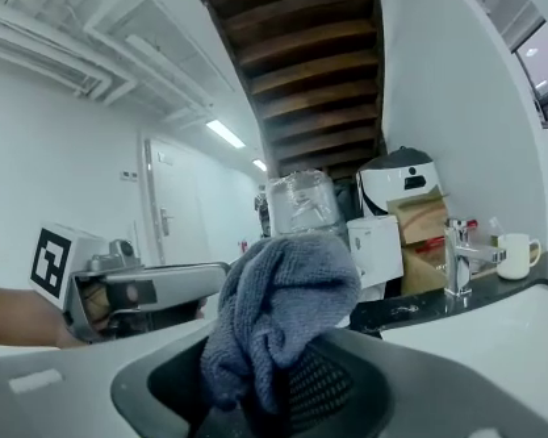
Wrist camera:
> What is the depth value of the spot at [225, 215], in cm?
Around 355.8 cm.
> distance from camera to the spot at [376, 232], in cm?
It's roughly 96.6 cm from the lens.
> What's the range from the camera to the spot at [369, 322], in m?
The depth is 0.353 m.
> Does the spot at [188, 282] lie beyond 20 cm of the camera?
Nope
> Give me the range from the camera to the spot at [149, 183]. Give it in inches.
It's roughly 76.4 in from the lens.
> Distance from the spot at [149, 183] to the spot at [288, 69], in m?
My estimate is 1.829 m.
